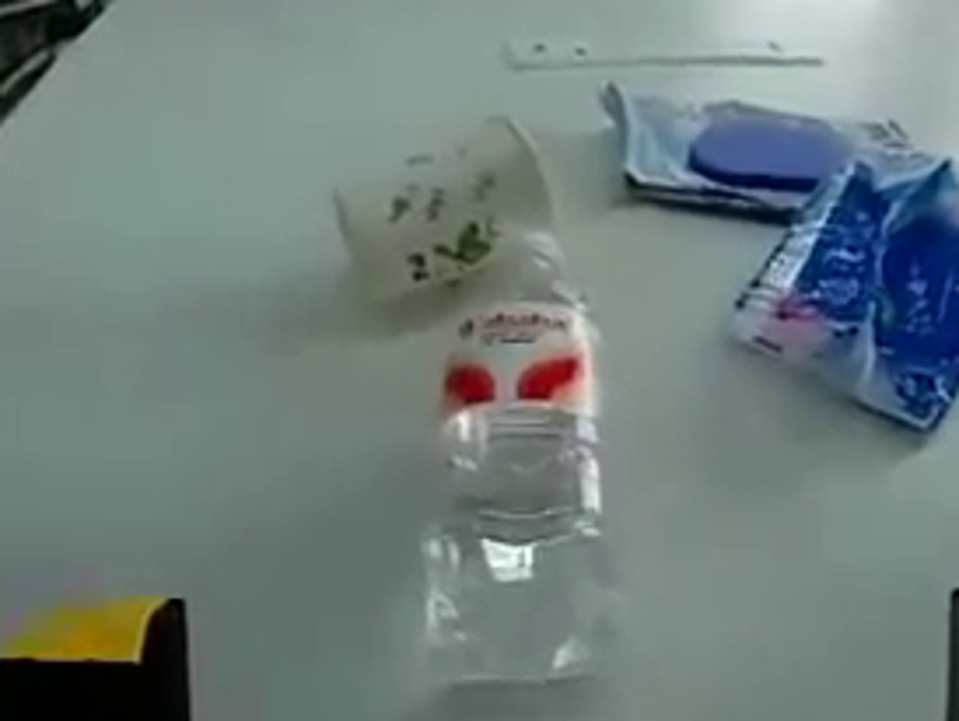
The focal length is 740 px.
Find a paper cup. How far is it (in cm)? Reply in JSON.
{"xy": [425, 225], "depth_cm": 30.7}
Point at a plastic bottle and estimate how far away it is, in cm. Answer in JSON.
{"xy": [519, 551], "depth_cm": 18.8}
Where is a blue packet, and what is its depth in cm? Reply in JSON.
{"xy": [876, 288], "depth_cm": 28.3}
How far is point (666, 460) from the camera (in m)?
0.268
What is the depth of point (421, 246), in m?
0.310
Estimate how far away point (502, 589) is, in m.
0.214
